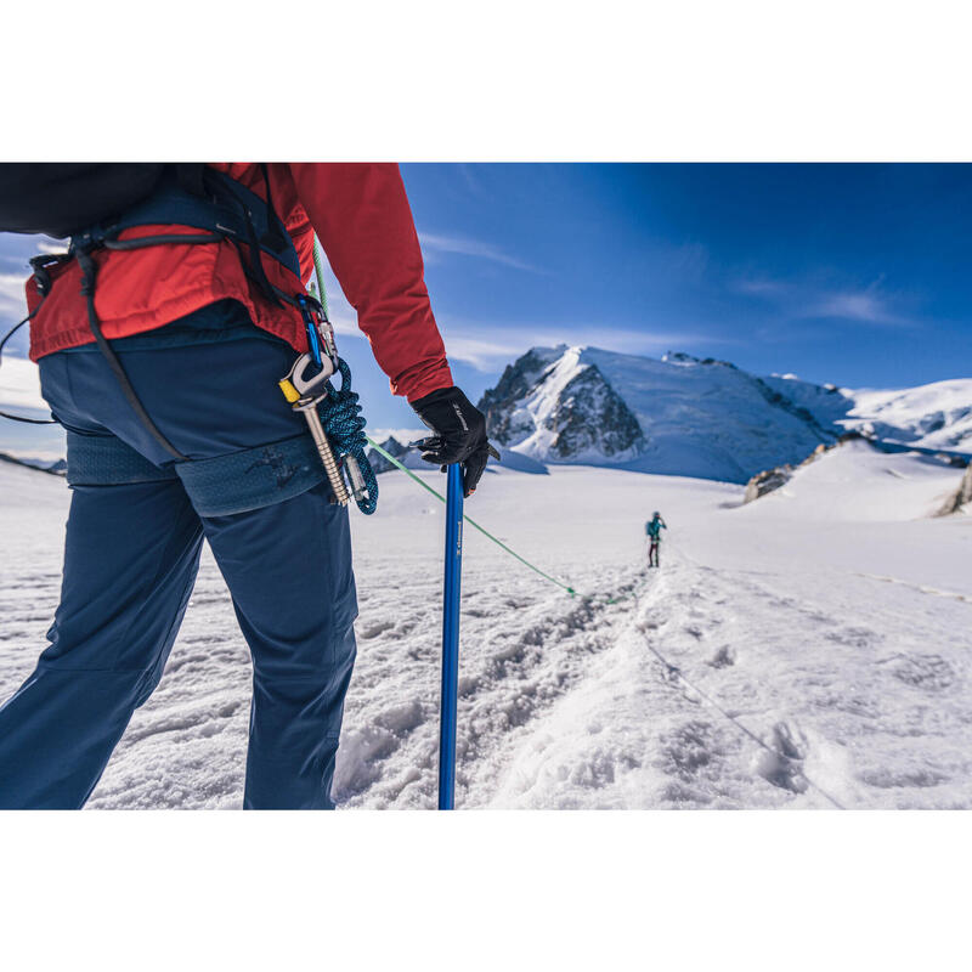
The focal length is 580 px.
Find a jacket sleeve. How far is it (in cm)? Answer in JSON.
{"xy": [378, 265], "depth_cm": 83.4}
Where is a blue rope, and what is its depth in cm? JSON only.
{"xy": [349, 431], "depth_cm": 86.7}
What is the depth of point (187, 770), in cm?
112.8
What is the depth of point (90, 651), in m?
0.895
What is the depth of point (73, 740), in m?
0.875
